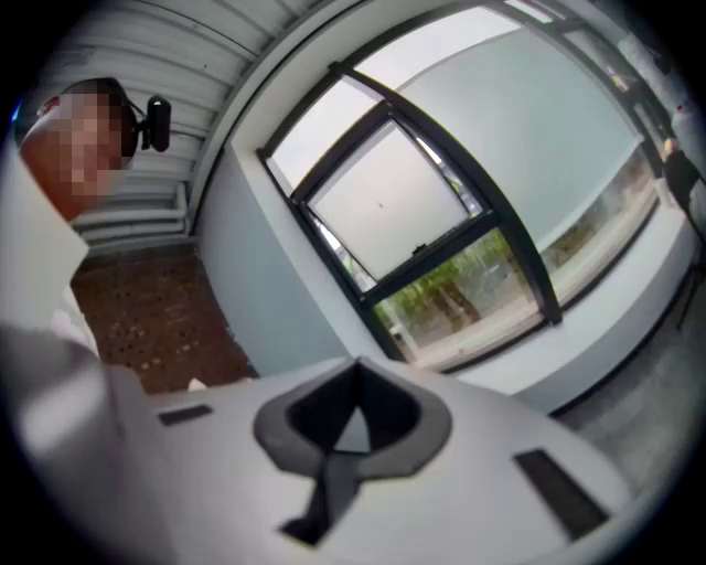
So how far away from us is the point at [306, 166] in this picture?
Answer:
44.8 inches.
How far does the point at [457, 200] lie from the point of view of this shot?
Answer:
35.2 inches.
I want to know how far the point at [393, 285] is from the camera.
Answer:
35.1 inches.
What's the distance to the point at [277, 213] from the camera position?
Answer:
36.4 inches.
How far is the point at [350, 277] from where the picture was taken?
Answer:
39.0 inches.
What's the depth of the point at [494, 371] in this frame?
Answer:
25.1 inches.
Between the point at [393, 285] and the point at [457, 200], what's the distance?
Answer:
26.8 inches.
